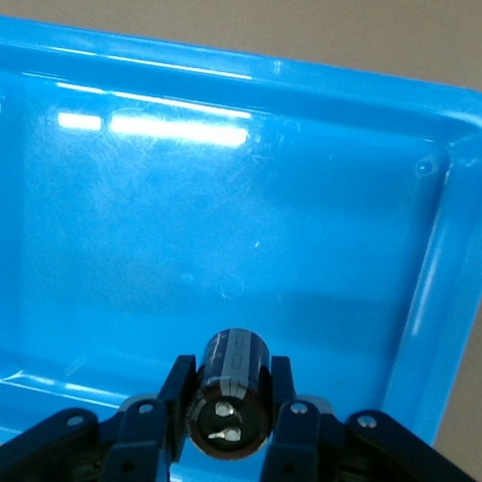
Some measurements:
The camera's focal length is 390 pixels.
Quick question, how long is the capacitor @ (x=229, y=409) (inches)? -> Approx. 1.9 in.
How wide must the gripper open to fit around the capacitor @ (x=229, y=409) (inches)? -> Approx. 1.0 in.
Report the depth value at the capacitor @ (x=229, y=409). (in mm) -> Approx. 128 mm.
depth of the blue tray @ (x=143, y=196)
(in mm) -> Approx. 241 mm.
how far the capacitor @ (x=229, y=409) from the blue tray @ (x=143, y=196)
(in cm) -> Approx. 15.4 cm.
